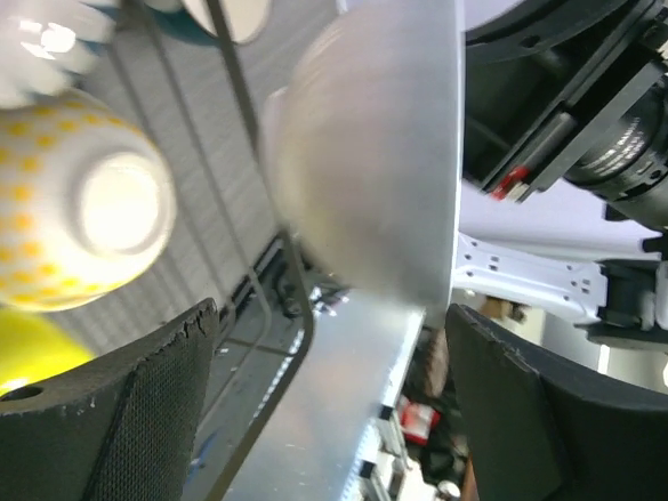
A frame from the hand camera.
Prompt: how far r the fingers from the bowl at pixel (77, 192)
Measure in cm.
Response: 13

